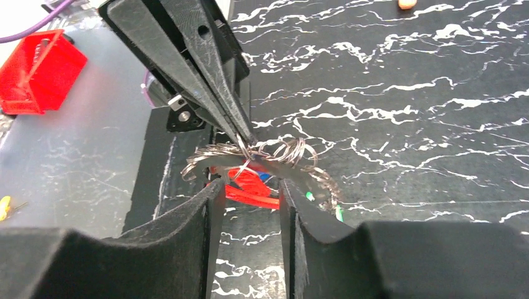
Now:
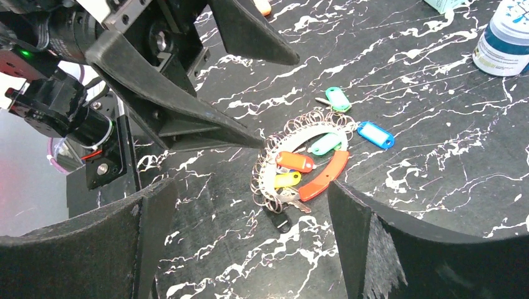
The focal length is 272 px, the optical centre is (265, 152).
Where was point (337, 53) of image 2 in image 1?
[479, 83]
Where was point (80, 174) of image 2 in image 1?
[163, 112]
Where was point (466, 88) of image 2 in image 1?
out of view
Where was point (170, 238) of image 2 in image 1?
[225, 211]
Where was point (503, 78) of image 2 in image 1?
out of view
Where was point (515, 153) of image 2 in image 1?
out of view
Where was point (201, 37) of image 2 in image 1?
[323, 12]
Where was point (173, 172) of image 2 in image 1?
hidden
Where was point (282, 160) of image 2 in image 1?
hidden
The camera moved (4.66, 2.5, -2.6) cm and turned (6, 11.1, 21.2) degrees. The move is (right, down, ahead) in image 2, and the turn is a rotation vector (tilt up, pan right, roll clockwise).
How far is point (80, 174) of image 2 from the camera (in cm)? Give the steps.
Same point in image 1: (163, 112)
Lens distortion: small
Without the rotation = (163, 112) rotated by (-6, -11.1, -21.2) degrees = (96, 191)
Parallax in y = 191 - 174 = 17 px
Pixels from centre = 191 - 152 = 39 px
Depth = (focal length × move down - pixels from centre × move ahead) / parallax = (272 × 2.5 - 39 × (-2.6)) / 17 = (680 - (-101.4)) / 17 = 781.4 / 17 = 46.0 cm
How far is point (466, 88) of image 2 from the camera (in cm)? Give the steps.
Same point in image 1: out of view, so can't triangulate
Depth ≈ 33.9 cm
